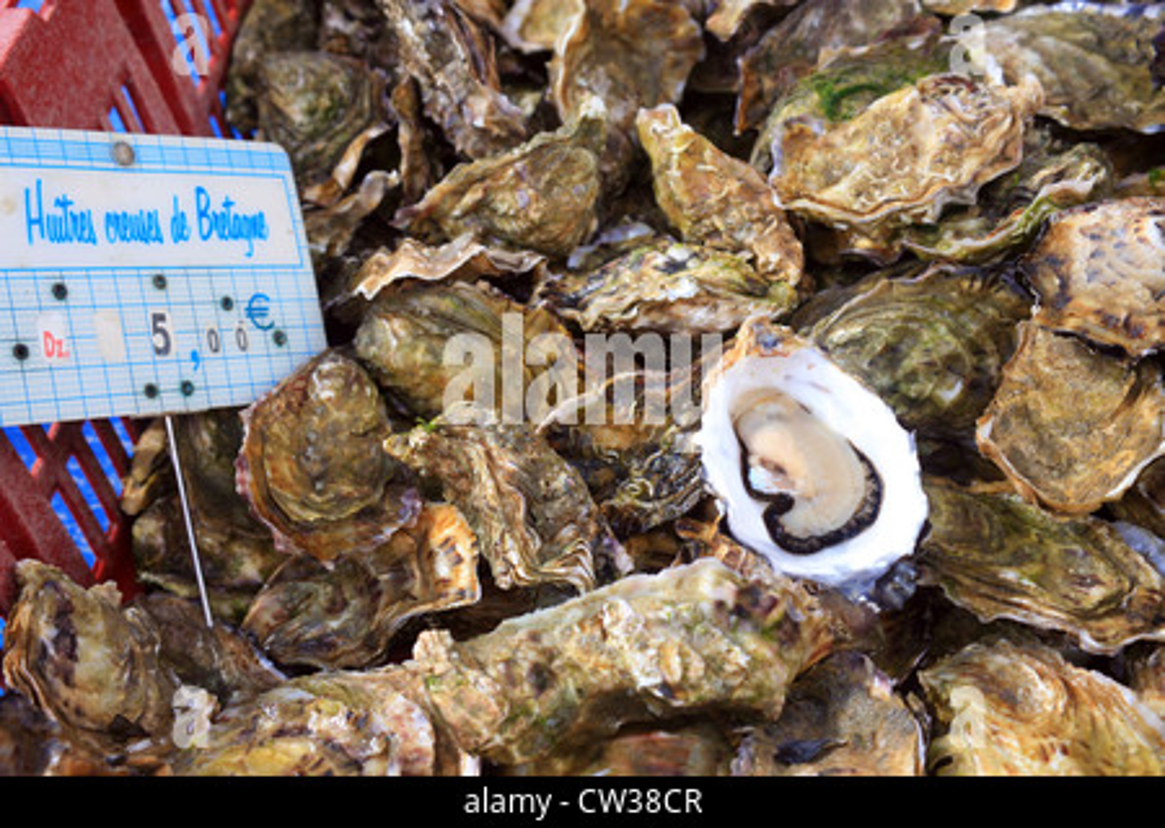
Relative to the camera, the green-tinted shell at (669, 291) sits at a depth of 49.2 centimetres.
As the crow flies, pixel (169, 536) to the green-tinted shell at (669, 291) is 18.6 centimetres.
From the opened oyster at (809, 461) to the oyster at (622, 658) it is 11.7 centimetres.
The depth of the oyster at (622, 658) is 39.9 centimetres.
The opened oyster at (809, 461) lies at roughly 48.4 centimetres from the camera.
